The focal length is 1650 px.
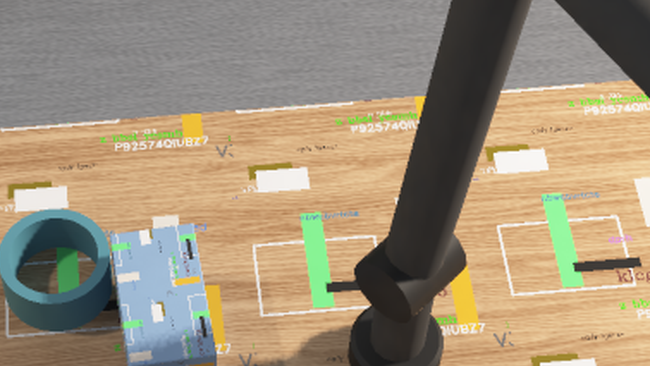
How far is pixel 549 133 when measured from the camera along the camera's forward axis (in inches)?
61.06

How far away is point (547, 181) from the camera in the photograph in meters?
1.520

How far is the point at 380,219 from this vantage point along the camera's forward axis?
1488 mm

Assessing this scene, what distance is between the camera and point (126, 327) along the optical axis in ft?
4.326

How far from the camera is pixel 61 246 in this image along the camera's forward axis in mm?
1452

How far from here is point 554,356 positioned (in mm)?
1418

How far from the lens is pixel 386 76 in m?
2.477

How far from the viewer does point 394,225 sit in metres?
1.221

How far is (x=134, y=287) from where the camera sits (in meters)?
1.340
